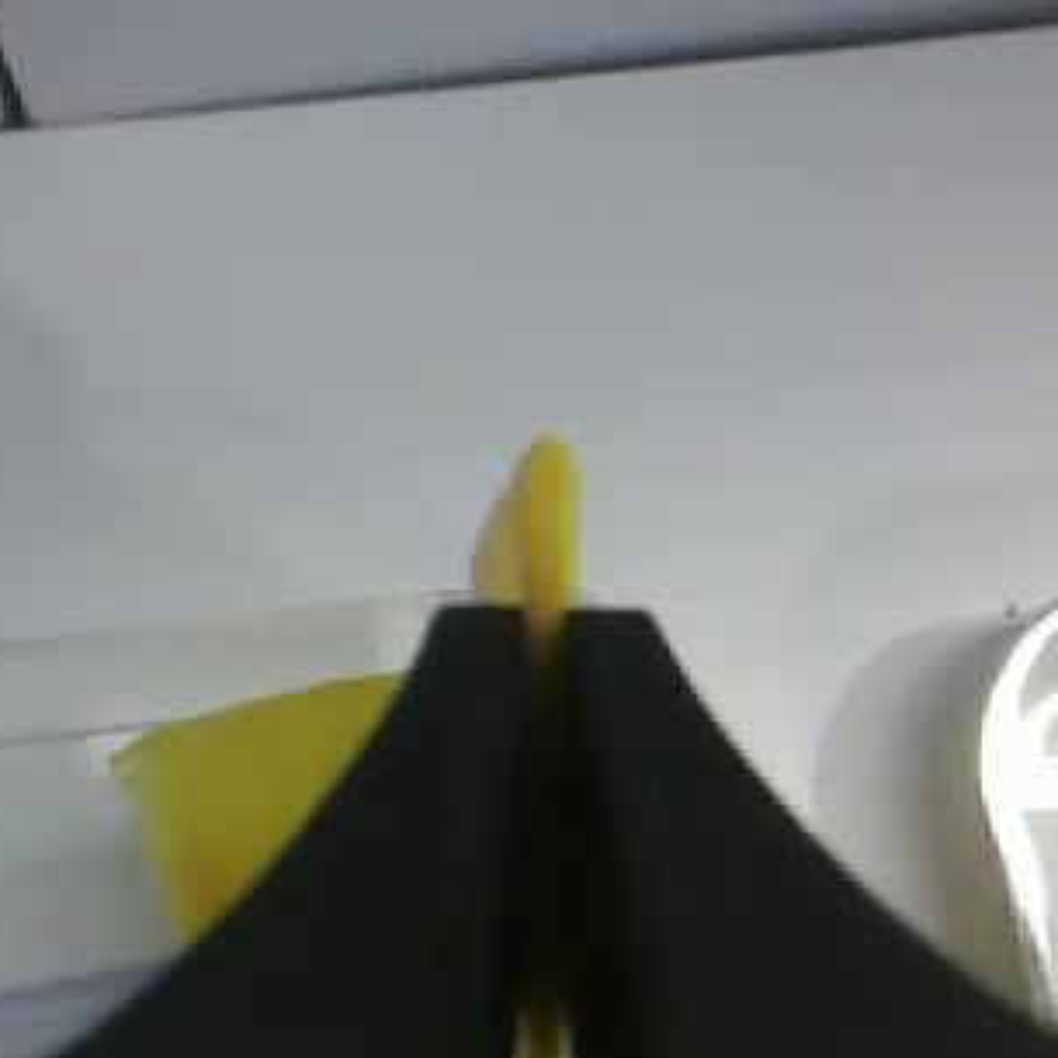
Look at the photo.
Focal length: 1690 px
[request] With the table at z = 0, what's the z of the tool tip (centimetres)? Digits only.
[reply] 15.9
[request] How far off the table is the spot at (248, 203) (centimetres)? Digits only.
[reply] 0.0
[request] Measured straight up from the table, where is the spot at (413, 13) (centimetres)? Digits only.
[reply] 2.0
